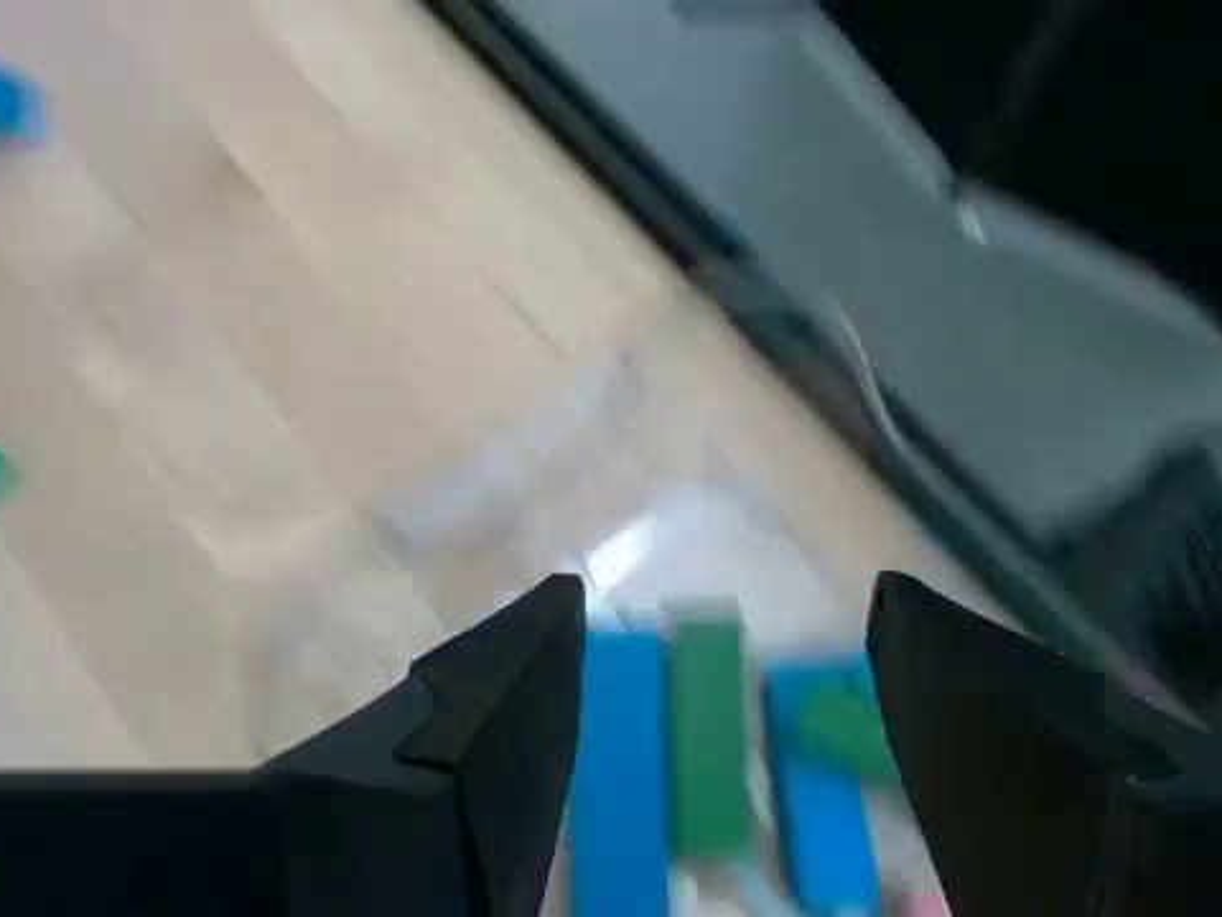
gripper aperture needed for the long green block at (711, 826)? approx. 1 inch
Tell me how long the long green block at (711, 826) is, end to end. approx. 3 inches
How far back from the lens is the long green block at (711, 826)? approx. 10 inches
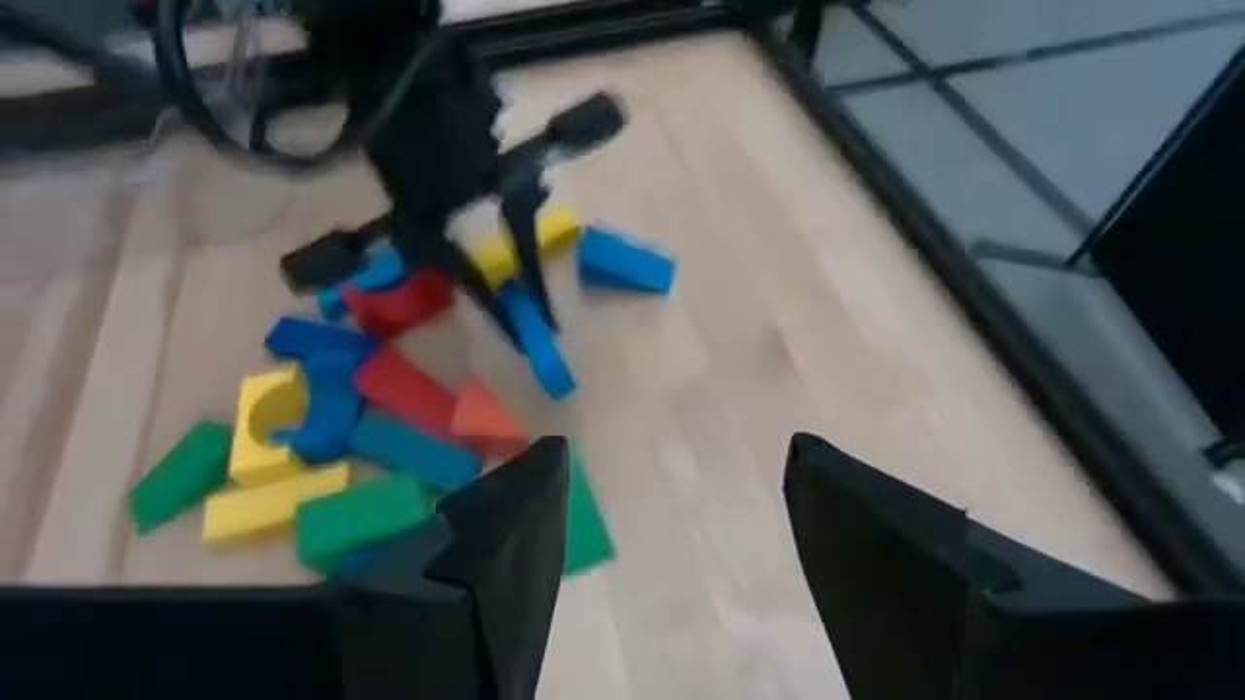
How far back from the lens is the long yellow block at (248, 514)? approx. 12 inches
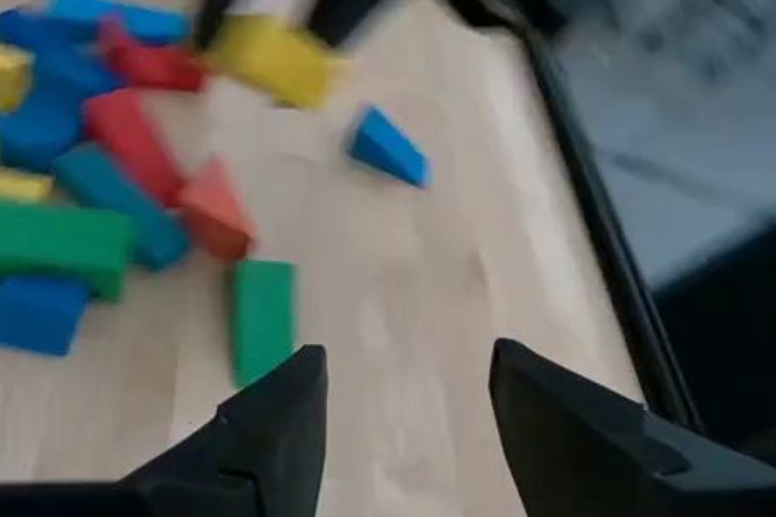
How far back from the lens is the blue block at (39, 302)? approx. 8 inches
